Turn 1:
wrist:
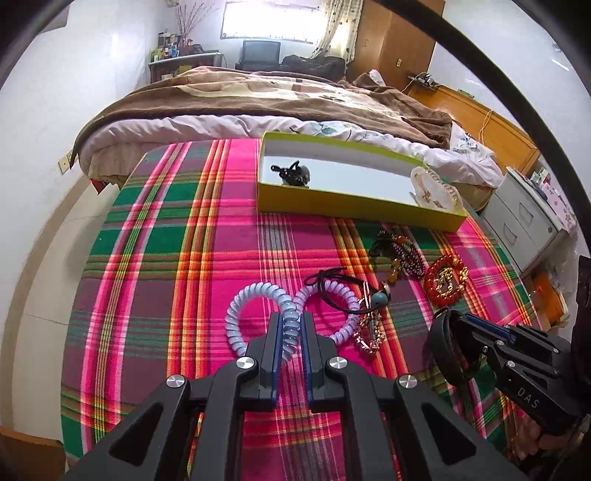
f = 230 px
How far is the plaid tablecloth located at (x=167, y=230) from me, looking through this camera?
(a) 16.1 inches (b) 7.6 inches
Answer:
(b)
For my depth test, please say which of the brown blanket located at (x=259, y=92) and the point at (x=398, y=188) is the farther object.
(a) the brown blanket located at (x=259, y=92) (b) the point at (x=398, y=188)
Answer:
(a)
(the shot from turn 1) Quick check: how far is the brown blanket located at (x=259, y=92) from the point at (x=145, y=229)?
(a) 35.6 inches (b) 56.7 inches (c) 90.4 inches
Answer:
(a)
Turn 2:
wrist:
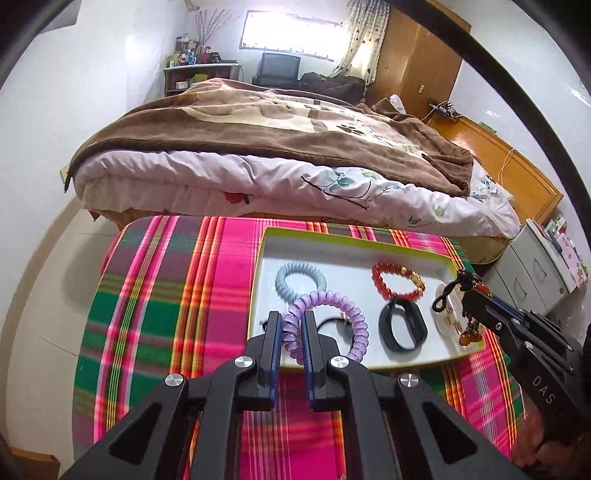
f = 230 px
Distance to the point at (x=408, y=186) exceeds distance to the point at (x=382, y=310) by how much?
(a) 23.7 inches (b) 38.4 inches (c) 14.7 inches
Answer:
(c)
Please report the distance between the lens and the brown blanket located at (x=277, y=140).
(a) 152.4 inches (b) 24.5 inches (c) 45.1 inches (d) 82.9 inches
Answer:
(b)
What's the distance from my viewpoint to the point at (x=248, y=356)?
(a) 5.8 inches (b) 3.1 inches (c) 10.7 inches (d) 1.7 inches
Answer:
(b)
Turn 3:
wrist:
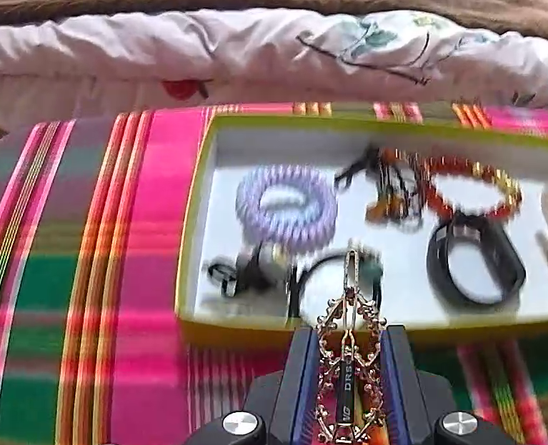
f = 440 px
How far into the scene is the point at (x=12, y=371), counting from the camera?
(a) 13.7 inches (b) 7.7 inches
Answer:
(b)
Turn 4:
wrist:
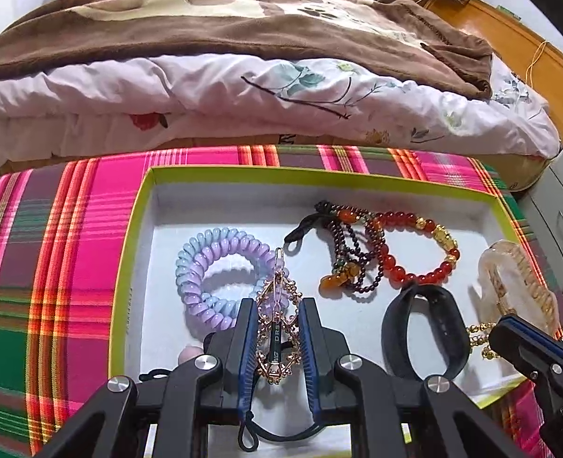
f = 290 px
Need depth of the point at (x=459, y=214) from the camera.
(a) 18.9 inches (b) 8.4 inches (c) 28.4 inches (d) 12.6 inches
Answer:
(b)
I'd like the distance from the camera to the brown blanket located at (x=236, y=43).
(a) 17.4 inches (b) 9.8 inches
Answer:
(a)
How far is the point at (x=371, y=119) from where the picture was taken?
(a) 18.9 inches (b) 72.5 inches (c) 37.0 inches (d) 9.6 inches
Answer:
(a)
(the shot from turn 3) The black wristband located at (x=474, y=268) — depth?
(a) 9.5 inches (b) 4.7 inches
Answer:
(a)
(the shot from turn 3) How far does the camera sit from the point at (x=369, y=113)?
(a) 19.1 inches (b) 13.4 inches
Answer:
(b)
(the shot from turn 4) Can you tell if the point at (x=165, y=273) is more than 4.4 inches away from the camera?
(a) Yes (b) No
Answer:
(a)
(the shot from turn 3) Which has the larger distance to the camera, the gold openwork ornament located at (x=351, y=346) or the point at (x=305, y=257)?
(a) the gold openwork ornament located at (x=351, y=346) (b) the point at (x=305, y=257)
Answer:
(b)
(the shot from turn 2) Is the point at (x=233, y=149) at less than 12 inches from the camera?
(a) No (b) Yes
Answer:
(a)
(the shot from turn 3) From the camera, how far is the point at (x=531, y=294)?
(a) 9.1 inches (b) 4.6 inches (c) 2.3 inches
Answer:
(a)
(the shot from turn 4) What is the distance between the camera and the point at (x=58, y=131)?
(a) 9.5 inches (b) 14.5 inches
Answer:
(b)
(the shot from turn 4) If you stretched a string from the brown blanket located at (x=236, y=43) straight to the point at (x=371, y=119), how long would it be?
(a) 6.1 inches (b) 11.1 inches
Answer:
(b)
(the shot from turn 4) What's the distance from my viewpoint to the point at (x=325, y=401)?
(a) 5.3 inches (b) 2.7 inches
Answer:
(b)
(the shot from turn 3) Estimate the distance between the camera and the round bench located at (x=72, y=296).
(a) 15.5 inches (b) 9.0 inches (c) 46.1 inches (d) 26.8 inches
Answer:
(b)
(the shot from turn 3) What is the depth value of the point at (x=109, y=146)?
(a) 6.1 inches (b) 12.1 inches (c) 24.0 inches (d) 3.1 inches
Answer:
(b)
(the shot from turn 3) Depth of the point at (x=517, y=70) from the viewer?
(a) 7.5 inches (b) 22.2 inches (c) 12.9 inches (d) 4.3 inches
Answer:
(b)
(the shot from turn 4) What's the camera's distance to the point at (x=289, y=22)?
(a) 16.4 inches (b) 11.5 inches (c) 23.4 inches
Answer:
(c)
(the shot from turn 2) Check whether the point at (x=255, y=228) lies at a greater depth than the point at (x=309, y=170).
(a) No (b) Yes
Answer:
(a)
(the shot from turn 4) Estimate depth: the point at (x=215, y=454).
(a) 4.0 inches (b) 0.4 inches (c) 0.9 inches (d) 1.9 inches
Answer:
(a)
